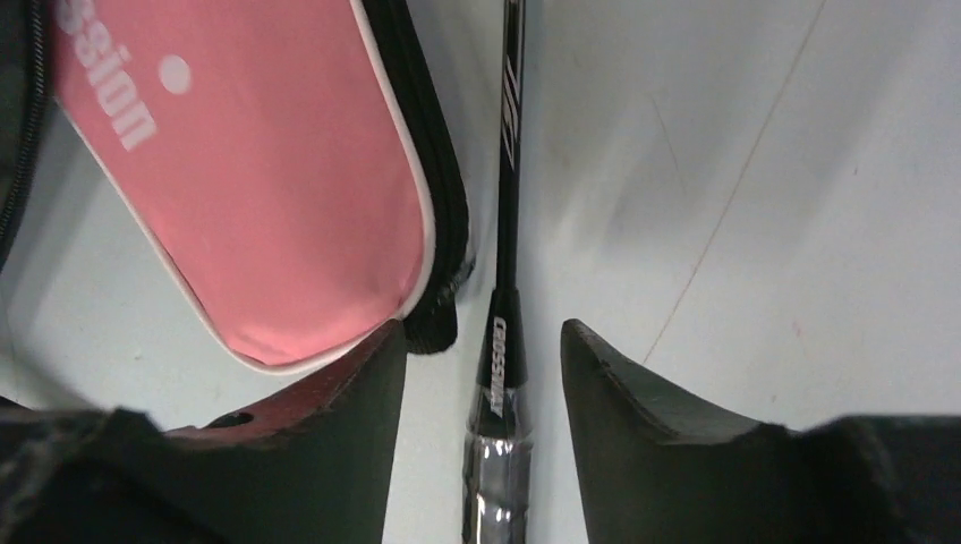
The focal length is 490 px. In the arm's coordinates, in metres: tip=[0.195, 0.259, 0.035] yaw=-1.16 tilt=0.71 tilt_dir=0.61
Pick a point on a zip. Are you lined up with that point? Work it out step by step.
Zip: pixel (37, 82)
Going straight down, the gripper lands at: (492, 313)
Offset right in the image ≈ -0.147 m
Offset up in the image ≈ 0.078 m
Image right, in the arm's axes = (cos(yaw), sin(yaw)) = (cos(-1.16), sin(-1.16)) = (0.399, -0.917)
Image up, in the arm's axes = (-sin(yaw), cos(yaw)) = (0.917, 0.399)
Move = offset right · image right + offset up · image up = -0.147 · (0.399, -0.917) + 0.078 · (0.917, 0.399) = (0.013, 0.166) m
Target = tip + move = (0.195, 0.259) + (0.013, 0.166) = (0.208, 0.425) m
Distance to move = √(0.013² + 0.166²) = 0.167 m
Lined up (within 0.02 m)? 0.167 ≥ 0.02, so no
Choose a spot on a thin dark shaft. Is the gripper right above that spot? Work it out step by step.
Thin dark shaft: pixel (511, 96)
Going straight down, the gripper lands at: (492, 313)
Offset right in the image ≈ 0.005 m
Offset up in the image ≈ 0.072 m
Image right, in the arm's axes = (cos(yaw), sin(yaw)) = (cos(-1.16), sin(-1.16)) = (0.399, -0.917)
Image up, in the arm's axes = (-sin(yaw), cos(yaw)) = (0.917, 0.399)
Move = offset right · image right + offset up · image up = 0.005 · (0.399, -0.917) + 0.072 · (0.917, 0.399) = (0.068, 0.024) m
Target = tip + move = (0.195, 0.259) + (0.068, 0.024) = (0.263, 0.283) m
Distance to move = √(0.068² + 0.024²) = 0.072 m
Lined up (within 0.02 m)? 0.072 ≥ 0.02, so no
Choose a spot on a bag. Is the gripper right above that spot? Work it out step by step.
Bag: pixel (252, 107)
Going straight down, the gripper lands at: (492, 313)
Offset right in the image ≈ -0.067 m
Offset up in the image ≈ 0.067 m
Image right, in the arm's axes = (cos(yaw), sin(yaw)) = (cos(-1.16), sin(-1.16)) = (0.399, -0.917)
Image up, in the arm's axes = (-sin(yaw), cos(yaw)) = (0.917, 0.399)
Move = offset right · image right + offset up · image up = -0.067 · (0.399, -0.917) + 0.067 · (0.917, 0.399) = (0.035, 0.088) m
Target = tip + move = (0.195, 0.259) + (0.035, 0.088) = (0.230, 0.347) m
Distance to move = √(0.035² + 0.088²) = 0.095 m
Lined up (within 0.02 m)? 0.095 ≥ 0.02, so no
